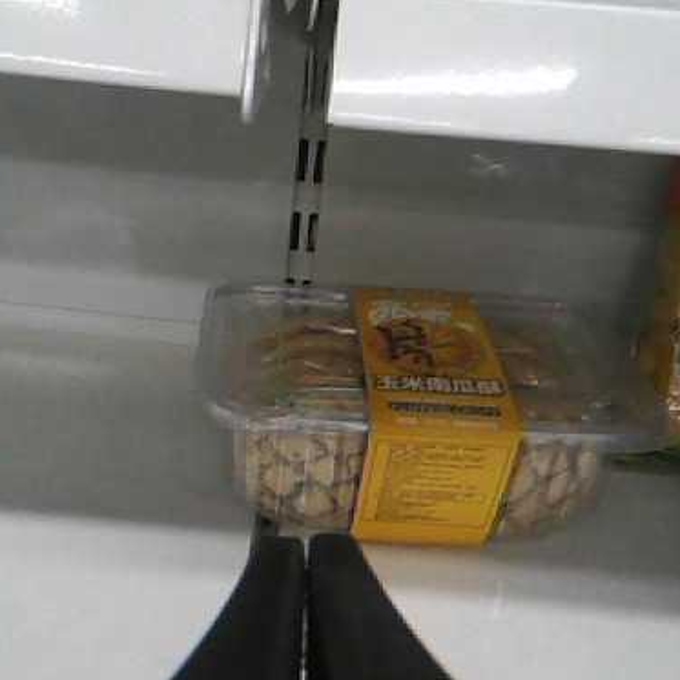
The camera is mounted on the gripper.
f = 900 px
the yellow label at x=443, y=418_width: 3 in
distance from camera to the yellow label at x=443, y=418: 17 in
